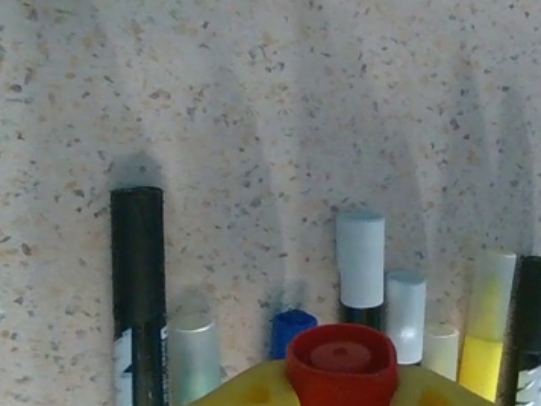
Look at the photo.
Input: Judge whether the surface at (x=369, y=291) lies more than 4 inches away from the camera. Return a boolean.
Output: true
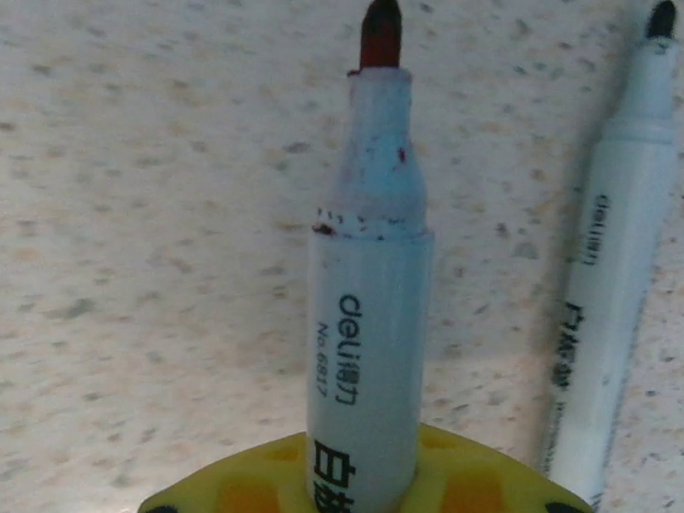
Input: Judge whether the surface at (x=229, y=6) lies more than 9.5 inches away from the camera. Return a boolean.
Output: false
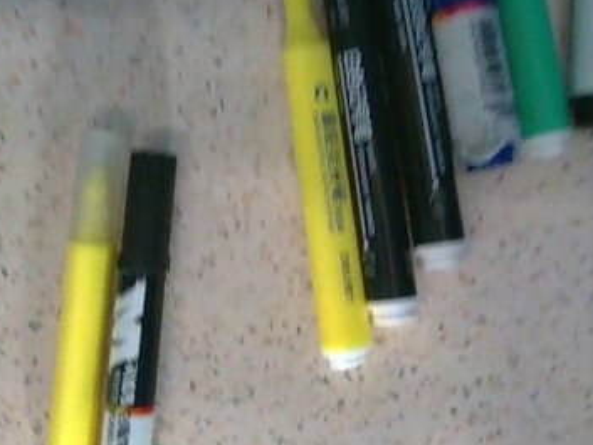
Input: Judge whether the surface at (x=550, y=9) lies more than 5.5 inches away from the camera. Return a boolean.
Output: true
